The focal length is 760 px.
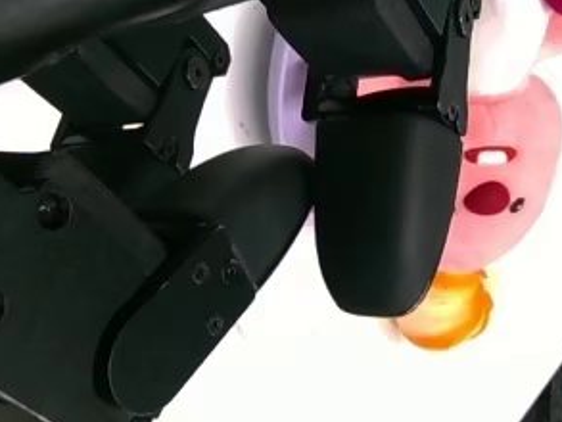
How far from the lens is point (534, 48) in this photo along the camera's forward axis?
33.7 cm

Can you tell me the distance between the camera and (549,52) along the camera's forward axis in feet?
1.180

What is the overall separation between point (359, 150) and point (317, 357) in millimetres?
373

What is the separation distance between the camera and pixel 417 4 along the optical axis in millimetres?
122

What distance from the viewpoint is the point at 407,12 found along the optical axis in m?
0.123

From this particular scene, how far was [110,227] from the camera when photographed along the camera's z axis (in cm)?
9.8

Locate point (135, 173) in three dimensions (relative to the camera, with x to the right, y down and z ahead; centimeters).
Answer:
(-2.2, -0.6, 11.8)

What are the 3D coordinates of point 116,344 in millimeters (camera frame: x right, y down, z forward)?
(-20, 16, 97)

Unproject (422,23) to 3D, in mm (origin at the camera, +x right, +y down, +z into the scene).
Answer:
(24, -32, 125)

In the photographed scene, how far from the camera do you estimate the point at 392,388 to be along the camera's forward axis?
563 mm

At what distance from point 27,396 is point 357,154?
2.40 inches

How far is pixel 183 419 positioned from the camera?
0.420 metres

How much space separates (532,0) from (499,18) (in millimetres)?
20

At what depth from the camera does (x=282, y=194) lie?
0.121 meters

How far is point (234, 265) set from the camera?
112mm
